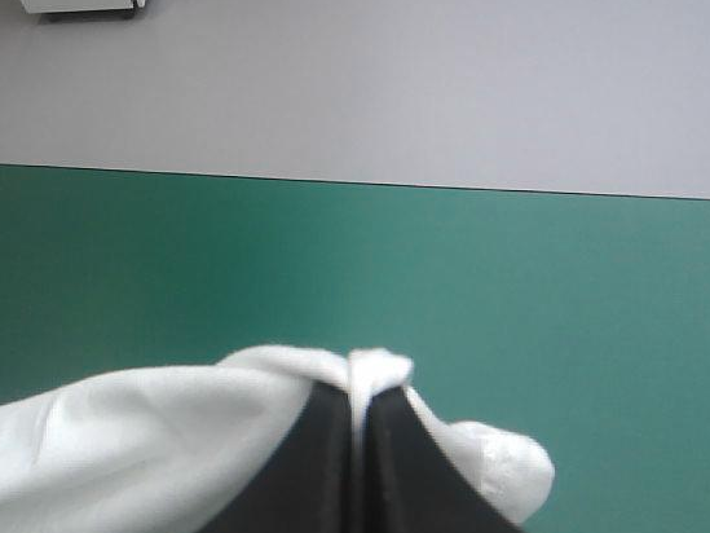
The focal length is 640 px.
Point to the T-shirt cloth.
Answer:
(132, 450)

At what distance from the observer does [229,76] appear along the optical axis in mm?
2118

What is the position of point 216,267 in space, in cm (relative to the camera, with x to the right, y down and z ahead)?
(-13.7, 0.1, 63.1)

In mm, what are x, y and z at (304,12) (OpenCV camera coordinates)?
(-181, -912, 2283)

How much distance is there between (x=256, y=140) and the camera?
1.932 m

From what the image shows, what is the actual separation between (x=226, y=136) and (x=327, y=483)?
195.6 centimetres

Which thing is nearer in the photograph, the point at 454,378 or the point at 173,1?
the point at 454,378

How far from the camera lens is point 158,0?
2400 mm

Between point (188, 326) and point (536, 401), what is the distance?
31.6 centimetres

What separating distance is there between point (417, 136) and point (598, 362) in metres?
1.410

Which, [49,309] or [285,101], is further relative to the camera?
[285,101]

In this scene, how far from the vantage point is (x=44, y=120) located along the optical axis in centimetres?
205.7

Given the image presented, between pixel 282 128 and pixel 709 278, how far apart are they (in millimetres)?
1536

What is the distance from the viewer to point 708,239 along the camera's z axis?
23.88 inches

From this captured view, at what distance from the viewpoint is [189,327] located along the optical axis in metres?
0.594

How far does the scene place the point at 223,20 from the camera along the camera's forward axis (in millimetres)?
2300

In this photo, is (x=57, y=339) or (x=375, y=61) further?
(x=375, y=61)

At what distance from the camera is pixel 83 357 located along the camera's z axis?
0.585 metres
